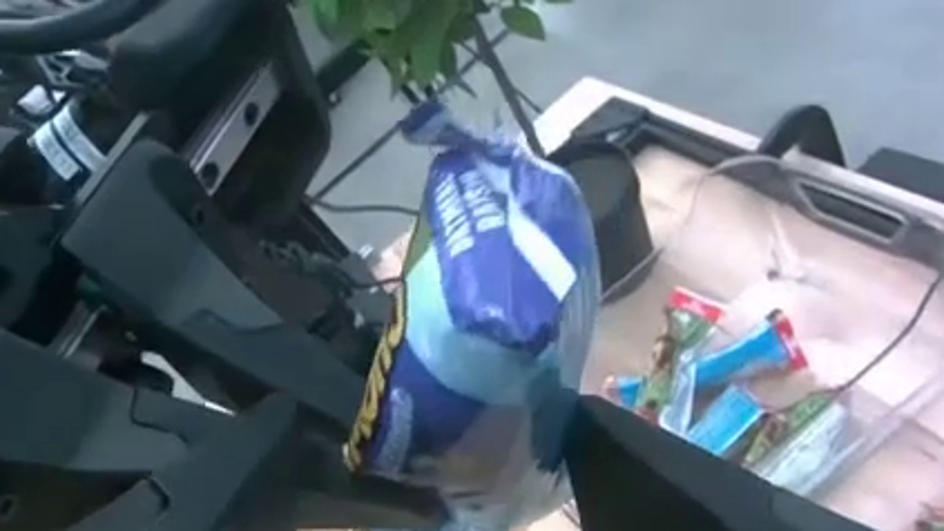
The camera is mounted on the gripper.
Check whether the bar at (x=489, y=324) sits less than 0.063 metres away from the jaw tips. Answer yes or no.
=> Yes
